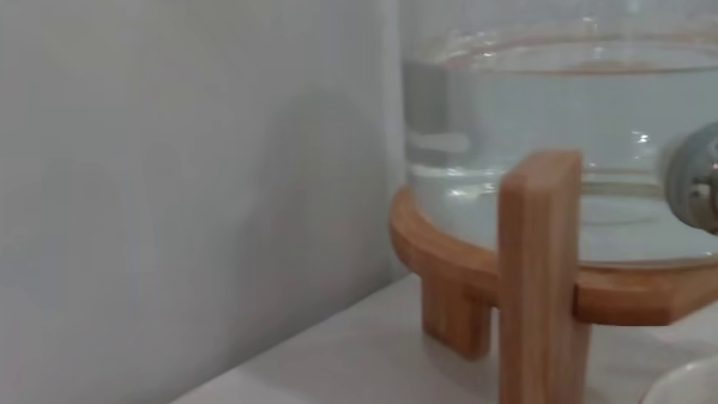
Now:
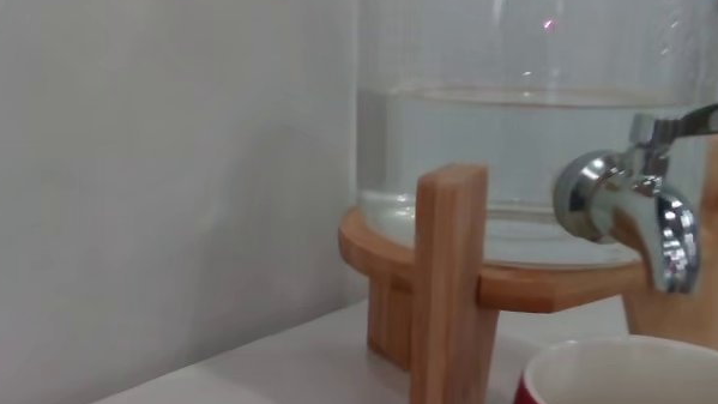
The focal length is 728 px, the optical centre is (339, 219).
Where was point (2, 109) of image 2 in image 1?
out of view
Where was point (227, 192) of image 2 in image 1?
[253, 175]
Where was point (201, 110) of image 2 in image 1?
[216, 86]
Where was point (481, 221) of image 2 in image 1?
[575, 219]
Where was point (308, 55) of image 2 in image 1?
[332, 8]
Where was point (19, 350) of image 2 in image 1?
[40, 378]
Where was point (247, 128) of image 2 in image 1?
[269, 100]
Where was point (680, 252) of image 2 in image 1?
out of view
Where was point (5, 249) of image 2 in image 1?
[10, 272]
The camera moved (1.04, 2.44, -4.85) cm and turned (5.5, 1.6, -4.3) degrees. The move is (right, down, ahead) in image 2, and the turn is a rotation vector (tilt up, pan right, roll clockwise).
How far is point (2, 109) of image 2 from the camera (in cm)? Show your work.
Match in image 1: out of view, so can't triangulate
Estimated depth ≈ 32.0 cm
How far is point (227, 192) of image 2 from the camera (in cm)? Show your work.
Match in image 1: (253, 175)
Lens distortion: small
Without the rotation = (253, 175) rotated by (-5.5, -1.6, 4.3) degrees = (233, 238)
Shift in y = 238 - 192 = 46 px
Pixels from centre = 238 - 219 = 19 px
Depth = (focal length · move down - pixels from centre · move ahead) / shift = (728 · 2.44 - 19 · (-4.85)) / 46 = (1776.32 - (-92.15)) / 46 = 1868.47 / 46 = 40.6 cm
